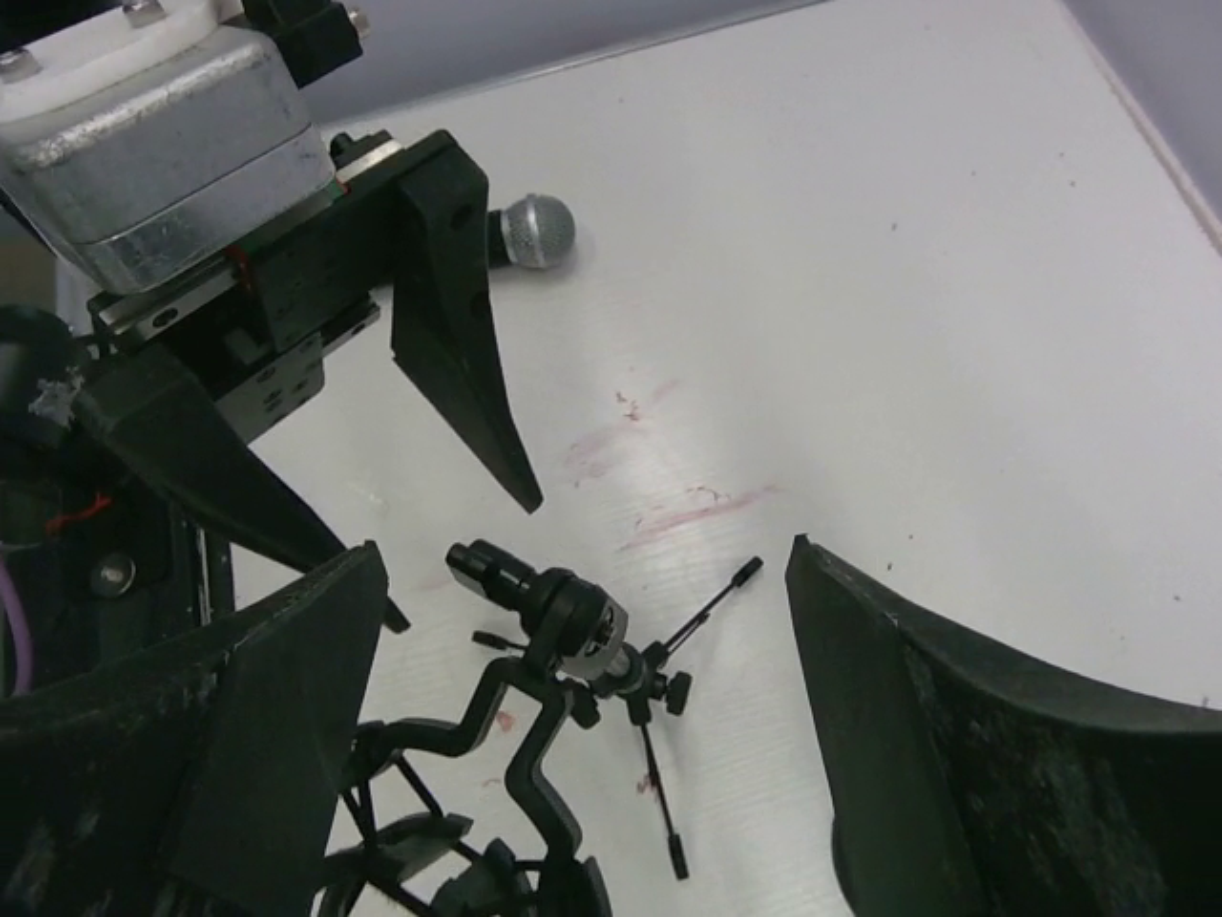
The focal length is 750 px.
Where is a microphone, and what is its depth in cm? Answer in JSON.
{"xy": [531, 234], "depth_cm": 50.9}
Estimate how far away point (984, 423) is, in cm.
48.5
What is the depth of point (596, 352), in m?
0.52
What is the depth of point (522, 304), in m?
0.54
